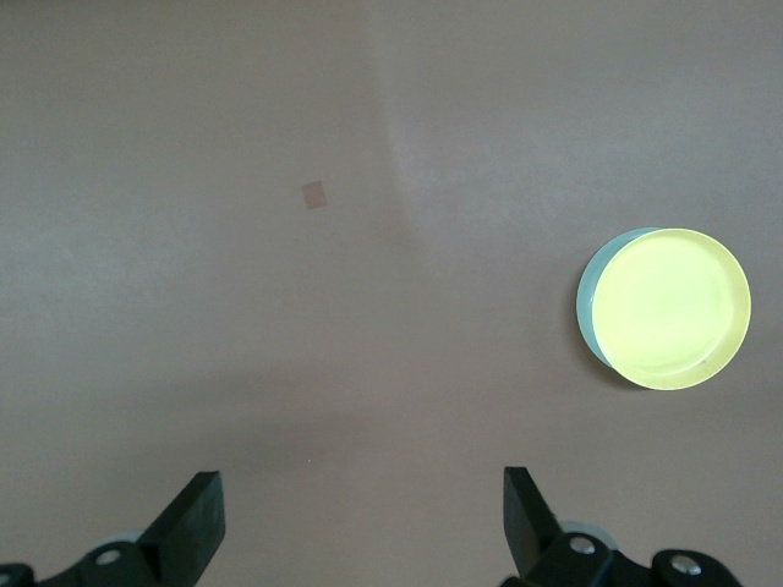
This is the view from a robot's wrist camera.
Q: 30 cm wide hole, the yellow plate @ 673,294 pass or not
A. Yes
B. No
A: A
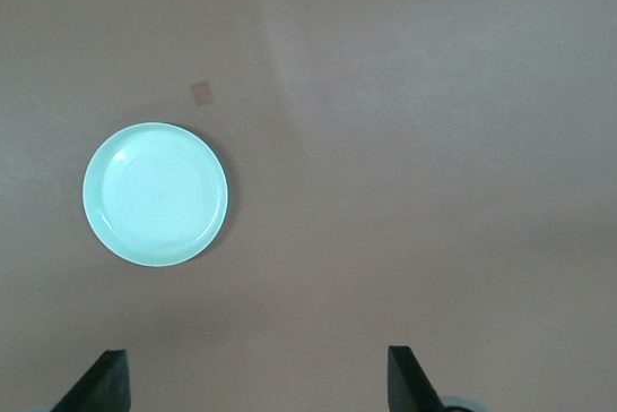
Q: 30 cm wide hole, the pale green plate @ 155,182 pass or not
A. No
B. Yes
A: B
